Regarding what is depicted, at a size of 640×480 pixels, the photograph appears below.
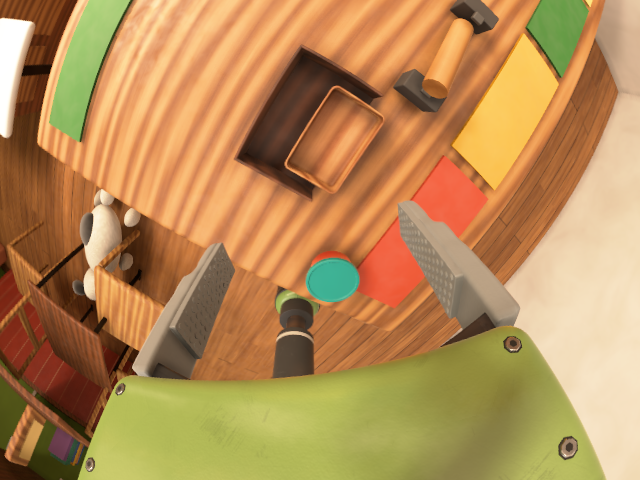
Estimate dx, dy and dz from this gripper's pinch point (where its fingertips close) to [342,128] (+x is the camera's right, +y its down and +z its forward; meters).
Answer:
(0.042, -0.181, 0.237)

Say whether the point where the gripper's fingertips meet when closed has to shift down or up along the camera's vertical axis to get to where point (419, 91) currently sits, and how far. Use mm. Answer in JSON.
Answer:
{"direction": "up", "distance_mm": 223}

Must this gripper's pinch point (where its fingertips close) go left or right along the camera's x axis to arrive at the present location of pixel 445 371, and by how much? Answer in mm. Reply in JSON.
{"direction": "right", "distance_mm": 28}

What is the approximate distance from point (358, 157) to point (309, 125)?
0.089 m

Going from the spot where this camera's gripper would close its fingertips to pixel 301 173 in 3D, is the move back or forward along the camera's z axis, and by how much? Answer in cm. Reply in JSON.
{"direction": "forward", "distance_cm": 24.3}

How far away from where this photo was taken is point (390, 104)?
1.223 feet

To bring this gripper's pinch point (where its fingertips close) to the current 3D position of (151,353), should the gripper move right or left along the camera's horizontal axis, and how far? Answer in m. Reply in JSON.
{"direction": "left", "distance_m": 0.056}

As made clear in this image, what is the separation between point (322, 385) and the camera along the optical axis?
42mm

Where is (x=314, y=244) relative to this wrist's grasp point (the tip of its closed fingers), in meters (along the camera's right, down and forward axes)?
(-0.005, 0.009, 0.351)

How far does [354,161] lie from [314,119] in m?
0.094

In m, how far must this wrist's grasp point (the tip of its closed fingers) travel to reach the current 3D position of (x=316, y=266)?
0.319

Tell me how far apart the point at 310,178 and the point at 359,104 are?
5.73 inches

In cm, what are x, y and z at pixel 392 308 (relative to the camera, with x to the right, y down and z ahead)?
(17.9, 16.9, 59.0)

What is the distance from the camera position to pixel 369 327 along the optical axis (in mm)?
1751

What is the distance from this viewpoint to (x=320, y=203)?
457 mm

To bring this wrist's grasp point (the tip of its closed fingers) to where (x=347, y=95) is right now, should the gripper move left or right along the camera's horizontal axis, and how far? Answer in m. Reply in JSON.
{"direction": "right", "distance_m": 0.048}

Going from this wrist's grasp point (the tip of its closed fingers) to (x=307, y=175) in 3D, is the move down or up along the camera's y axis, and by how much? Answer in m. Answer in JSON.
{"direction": "up", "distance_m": 0.104}

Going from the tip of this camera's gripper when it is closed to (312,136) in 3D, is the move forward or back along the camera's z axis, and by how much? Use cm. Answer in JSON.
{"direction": "forward", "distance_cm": 24.2}

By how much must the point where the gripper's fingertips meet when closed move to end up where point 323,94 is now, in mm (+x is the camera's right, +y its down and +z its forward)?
(11, -233, 214)

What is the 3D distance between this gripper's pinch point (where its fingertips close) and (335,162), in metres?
0.296
